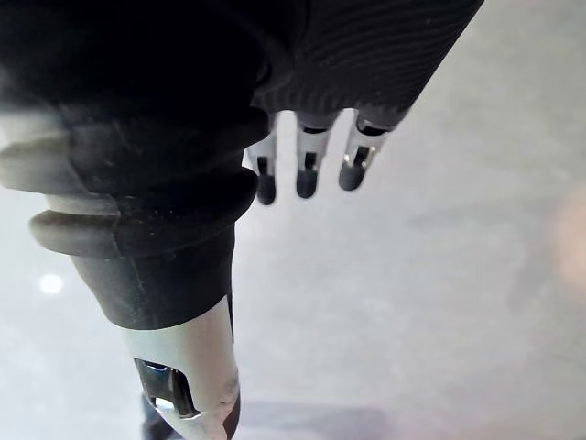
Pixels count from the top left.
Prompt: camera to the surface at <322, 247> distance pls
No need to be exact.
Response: 0.31 metres

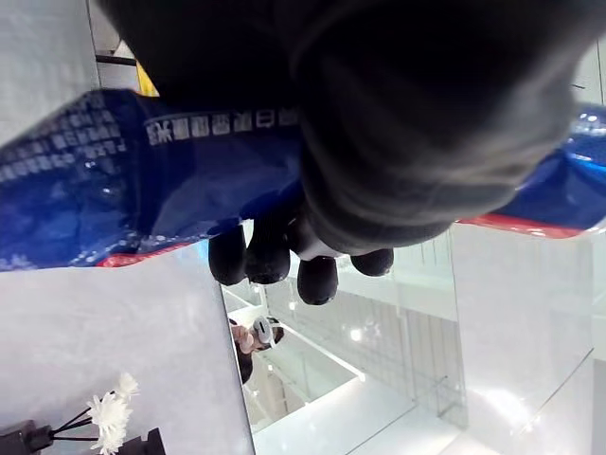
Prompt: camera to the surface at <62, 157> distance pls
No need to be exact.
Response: 0.07 metres

